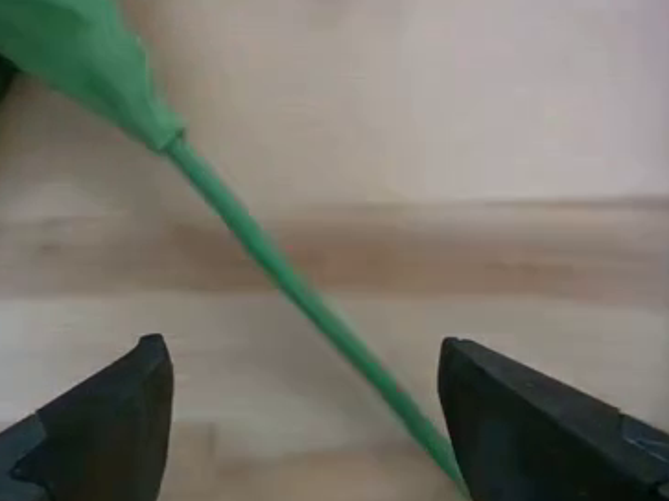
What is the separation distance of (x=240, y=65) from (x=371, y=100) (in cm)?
2.7

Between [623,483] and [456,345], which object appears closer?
[623,483]

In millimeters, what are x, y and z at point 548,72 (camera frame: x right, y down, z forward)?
(40, -34, 121)

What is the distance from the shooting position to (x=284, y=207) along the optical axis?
120 millimetres

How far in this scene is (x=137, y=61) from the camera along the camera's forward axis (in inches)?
3.70

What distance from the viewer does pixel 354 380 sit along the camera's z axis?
0.124 meters

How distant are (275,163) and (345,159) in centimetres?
1.4

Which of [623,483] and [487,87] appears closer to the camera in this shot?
[623,483]

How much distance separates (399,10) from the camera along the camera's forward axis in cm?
11.9

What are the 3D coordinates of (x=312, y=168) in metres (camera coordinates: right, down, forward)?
(-0.005, -0.016, 0.120)

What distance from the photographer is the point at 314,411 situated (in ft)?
0.406

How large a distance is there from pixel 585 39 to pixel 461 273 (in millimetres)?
50

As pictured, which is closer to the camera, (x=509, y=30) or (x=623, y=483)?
(x=623, y=483)

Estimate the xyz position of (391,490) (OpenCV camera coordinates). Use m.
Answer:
(0.011, 0.050, 0.126)

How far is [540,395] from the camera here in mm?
84

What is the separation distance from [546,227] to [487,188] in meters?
0.014

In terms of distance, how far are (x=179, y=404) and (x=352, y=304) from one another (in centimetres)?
4.2

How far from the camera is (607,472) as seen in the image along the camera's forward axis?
0.219 ft

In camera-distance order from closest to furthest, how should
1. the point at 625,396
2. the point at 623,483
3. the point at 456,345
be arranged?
the point at 623,483
the point at 456,345
the point at 625,396

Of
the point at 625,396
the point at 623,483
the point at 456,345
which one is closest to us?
the point at 623,483

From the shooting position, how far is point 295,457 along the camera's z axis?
0.124 meters

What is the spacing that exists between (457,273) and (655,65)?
2.10 inches

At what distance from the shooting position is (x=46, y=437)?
0.209 feet
